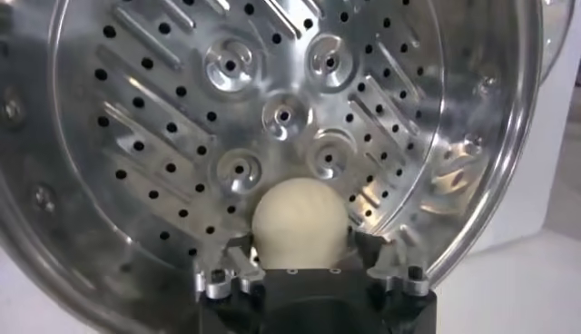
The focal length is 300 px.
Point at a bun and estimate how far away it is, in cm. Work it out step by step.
Location: (301, 222)
Opposite edges: (253, 223), (349, 223)
Size in the image = 349 - 253 = 96 px
Physical size ~ 7.4 cm
Depth = focal length * physical size / size in the image = 300 * 7.4 / 96 = 23.1 cm
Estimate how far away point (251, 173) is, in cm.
22.6
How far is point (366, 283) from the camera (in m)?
0.152
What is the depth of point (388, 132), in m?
0.252
